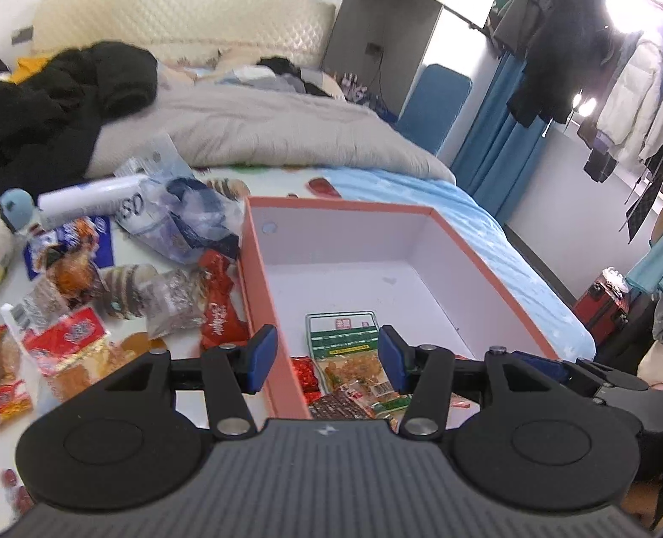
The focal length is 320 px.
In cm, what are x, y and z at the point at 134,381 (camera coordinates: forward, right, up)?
(7.7, -5.9, -3.4)

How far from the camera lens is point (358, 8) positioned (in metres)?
1.487

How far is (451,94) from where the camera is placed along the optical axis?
56.68 inches

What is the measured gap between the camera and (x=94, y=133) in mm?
461

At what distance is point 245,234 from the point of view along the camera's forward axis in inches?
14.43

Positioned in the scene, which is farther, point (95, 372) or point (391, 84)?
point (391, 84)

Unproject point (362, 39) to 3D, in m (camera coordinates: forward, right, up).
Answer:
(1.672, 0.205, 1.494)

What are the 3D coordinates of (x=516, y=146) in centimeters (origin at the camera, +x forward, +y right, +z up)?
(180.4, 128.2, 83.3)

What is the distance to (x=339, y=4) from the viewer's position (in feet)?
4.821

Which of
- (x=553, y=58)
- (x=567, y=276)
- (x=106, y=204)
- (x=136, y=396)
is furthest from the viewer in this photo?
(x=567, y=276)

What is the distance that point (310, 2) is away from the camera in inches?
54.15

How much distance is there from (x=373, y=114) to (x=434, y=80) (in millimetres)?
725

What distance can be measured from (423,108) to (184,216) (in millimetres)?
1657

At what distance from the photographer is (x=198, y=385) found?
3.61 inches

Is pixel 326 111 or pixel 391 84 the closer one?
pixel 326 111

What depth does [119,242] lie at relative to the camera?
1.319 feet

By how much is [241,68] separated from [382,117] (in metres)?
0.989

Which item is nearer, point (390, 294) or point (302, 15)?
point (390, 294)

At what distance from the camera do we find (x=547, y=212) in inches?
71.98

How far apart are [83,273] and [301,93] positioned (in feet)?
3.607

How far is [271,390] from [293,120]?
0.711 meters

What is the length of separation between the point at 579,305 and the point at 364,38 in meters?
2.062

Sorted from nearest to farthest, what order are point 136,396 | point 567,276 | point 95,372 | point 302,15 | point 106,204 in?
point 136,396
point 95,372
point 106,204
point 302,15
point 567,276
